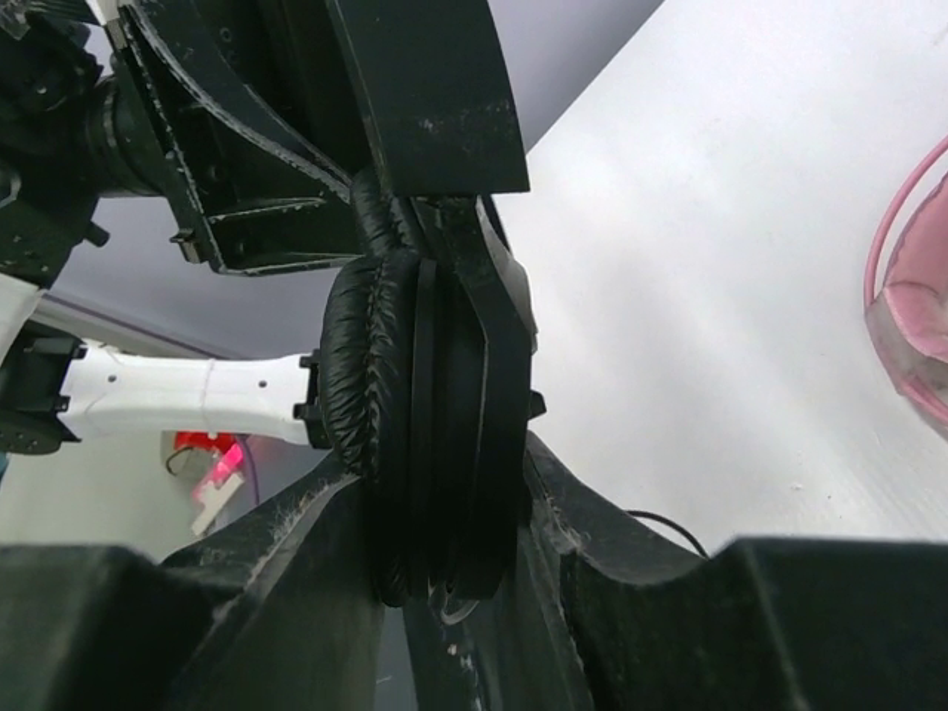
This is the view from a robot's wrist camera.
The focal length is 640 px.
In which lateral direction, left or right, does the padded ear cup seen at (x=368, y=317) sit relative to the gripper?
From what I can see, left.

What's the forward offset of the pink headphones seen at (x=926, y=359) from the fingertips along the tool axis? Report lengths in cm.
Roughly 10.4 cm.

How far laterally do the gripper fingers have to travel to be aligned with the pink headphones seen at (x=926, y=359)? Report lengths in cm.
It's 21.9 cm right.

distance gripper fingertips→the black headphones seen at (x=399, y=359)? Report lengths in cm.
Estimated at 5.0 cm.

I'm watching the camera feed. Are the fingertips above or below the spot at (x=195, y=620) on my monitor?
The fingertips appear above the spot at (x=195, y=620) in the image.

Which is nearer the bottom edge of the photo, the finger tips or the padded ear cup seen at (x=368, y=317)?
The finger tips are nearer the bottom of the photo than the padded ear cup seen at (x=368, y=317).

